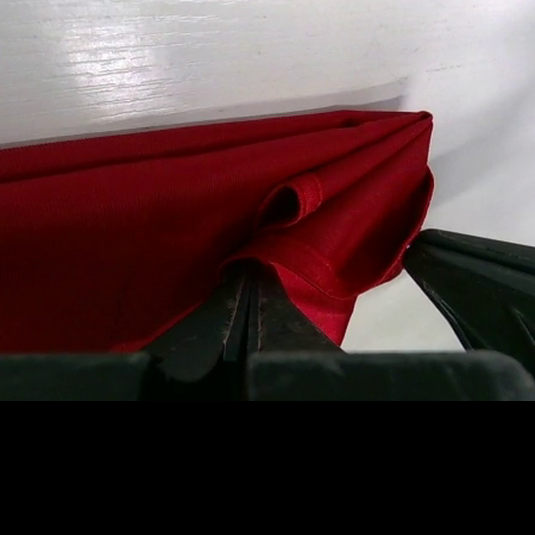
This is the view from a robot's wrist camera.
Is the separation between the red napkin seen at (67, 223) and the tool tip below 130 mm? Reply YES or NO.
YES
